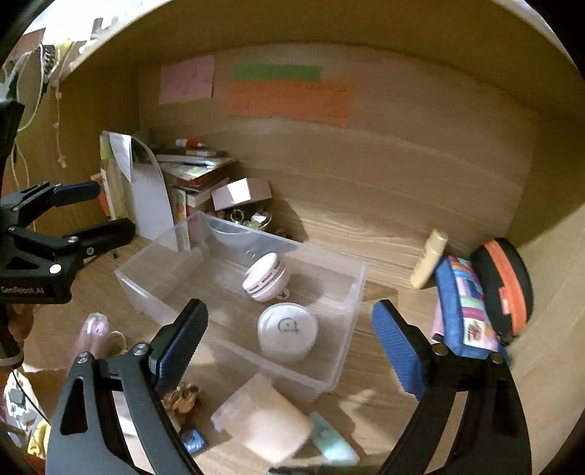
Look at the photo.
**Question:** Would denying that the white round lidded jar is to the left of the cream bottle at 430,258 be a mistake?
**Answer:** yes

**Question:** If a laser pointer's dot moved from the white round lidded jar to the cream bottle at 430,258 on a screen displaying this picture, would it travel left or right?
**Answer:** right

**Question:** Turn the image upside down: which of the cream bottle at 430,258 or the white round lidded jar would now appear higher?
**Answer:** the white round lidded jar

